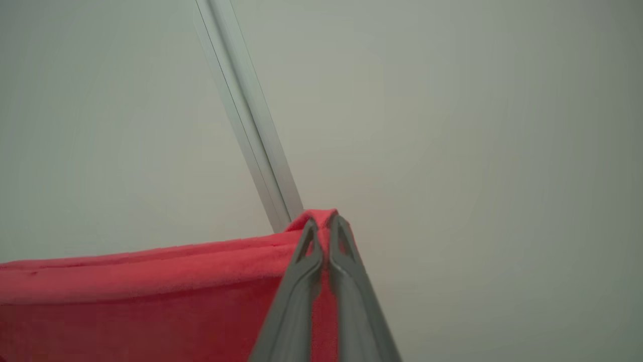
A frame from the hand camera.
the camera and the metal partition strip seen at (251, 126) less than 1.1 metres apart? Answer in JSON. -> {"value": true}
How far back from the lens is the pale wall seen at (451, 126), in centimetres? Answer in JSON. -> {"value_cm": 35.3}
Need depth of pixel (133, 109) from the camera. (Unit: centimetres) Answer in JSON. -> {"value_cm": 46.7}
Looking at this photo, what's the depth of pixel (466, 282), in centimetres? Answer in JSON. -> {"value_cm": 38.9}
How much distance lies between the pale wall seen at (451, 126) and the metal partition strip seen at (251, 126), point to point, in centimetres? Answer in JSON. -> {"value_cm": 31.7}
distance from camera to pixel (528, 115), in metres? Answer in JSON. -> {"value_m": 0.327}
